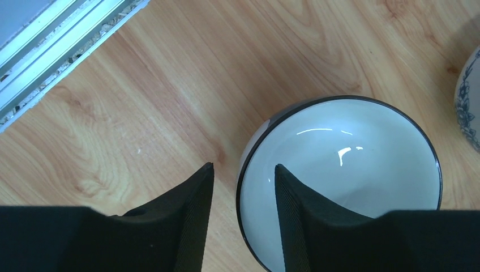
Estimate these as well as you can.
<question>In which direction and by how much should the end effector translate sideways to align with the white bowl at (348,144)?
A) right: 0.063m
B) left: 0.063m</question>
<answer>A</answer>
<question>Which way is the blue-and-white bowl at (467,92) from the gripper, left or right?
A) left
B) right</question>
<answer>B</answer>
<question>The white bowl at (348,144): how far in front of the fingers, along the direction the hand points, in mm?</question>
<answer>11mm</answer>
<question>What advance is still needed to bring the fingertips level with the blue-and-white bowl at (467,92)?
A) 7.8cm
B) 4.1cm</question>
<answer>B</answer>
